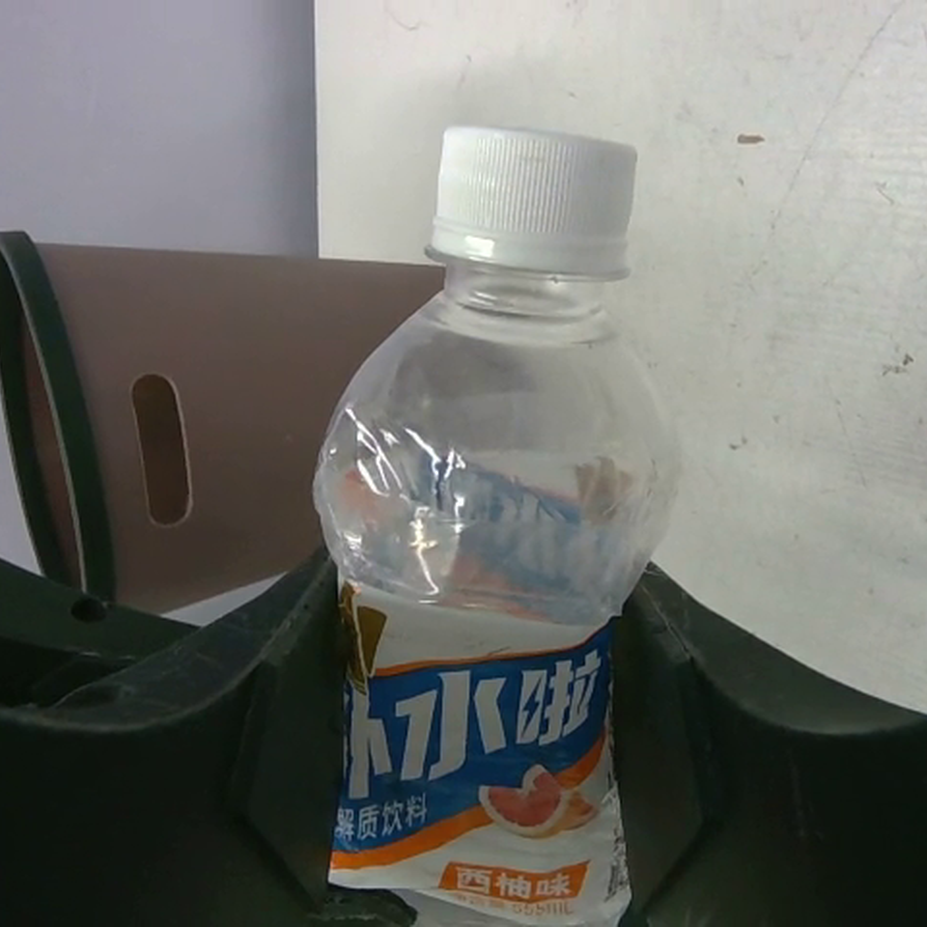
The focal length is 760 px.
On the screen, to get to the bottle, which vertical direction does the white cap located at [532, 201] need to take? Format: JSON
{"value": "down"}
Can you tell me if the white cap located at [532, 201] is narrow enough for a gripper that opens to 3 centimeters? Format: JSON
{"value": true}
